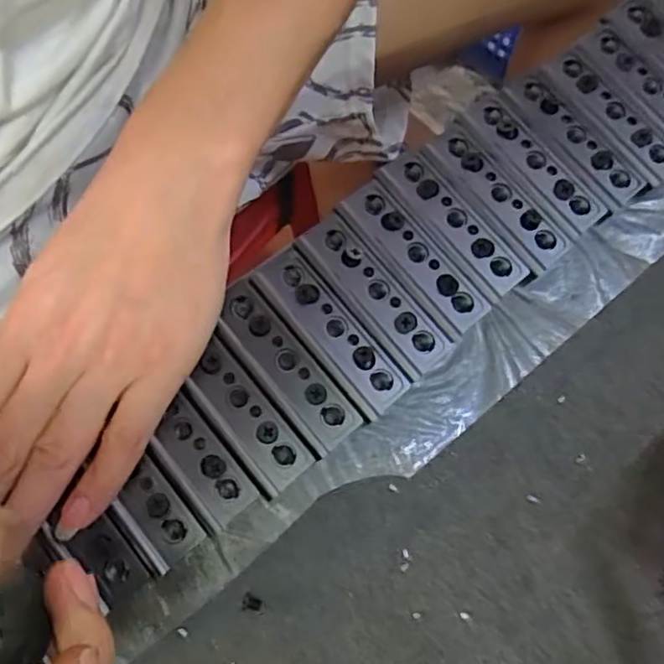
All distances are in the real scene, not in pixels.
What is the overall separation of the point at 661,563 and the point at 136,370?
0.248 m

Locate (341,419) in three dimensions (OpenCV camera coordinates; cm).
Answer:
(0.4, 4.0, 29.3)

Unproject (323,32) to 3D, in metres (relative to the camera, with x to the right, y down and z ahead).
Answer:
(-0.004, -0.148, 0.315)

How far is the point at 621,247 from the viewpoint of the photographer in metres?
0.334

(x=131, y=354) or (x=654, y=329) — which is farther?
(x=654, y=329)

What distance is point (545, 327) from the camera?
32.0cm

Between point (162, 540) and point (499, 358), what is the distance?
0.178 meters

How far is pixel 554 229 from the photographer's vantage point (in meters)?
0.324

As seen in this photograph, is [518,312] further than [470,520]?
Yes

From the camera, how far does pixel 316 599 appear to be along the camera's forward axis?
0.278 metres

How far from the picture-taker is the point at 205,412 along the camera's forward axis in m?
0.290

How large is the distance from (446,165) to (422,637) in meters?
0.225

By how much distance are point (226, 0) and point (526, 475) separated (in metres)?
0.258

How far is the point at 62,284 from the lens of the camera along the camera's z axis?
26.9 centimetres

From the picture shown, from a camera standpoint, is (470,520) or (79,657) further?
(470,520)

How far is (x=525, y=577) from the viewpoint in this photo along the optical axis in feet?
0.941

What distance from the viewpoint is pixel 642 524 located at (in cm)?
29.3

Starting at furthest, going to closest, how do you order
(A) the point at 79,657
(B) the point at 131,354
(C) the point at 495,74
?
(C) the point at 495,74 → (B) the point at 131,354 → (A) the point at 79,657

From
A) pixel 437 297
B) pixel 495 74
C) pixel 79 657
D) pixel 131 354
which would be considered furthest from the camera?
pixel 495 74

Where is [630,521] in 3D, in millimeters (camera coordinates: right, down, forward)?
(137, 87, 293)

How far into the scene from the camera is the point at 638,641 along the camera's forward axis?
0.928 feet

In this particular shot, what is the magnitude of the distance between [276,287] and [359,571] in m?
0.136

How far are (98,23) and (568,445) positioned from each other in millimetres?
376
